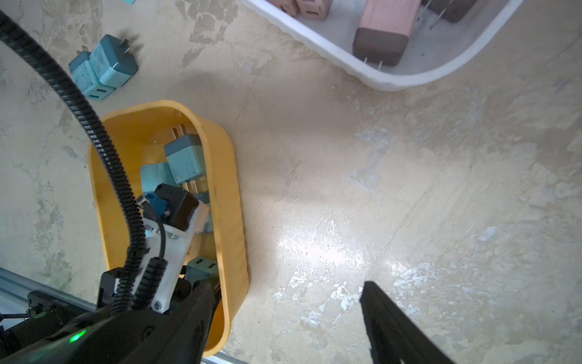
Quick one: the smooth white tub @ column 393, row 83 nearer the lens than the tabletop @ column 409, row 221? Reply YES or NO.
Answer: YES
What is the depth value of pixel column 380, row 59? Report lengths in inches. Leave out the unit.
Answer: 6.9
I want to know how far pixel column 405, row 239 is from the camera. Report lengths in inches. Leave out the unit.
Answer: 7.9
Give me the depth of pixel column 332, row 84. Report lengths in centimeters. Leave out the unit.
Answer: 20.4
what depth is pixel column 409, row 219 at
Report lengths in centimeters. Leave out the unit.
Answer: 19.7
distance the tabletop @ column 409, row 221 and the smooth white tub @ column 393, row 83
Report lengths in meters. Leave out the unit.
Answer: 0.126
